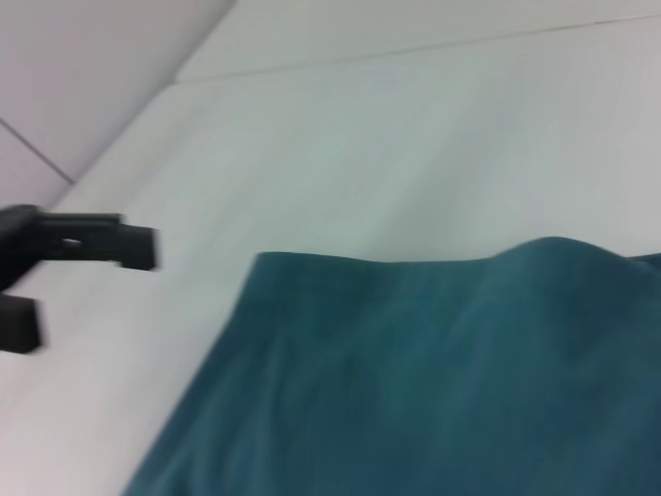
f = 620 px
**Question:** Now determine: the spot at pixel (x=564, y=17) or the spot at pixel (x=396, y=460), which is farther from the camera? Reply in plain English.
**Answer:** Of the spot at pixel (x=564, y=17) and the spot at pixel (x=396, y=460), the one sitting further away is the spot at pixel (x=564, y=17).

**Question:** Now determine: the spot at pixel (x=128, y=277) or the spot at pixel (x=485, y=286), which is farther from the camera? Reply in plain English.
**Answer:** Of the spot at pixel (x=128, y=277) and the spot at pixel (x=485, y=286), the one sitting further away is the spot at pixel (x=128, y=277).

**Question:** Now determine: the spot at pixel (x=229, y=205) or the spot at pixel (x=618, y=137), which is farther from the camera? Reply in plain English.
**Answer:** Of the spot at pixel (x=229, y=205) and the spot at pixel (x=618, y=137), the one sitting further away is the spot at pixel (x=229, y=205).

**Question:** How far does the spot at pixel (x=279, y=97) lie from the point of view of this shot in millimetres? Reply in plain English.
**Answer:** The estimated depth of the spot at pixel (x=279, y=97) from the camera is 607mm.

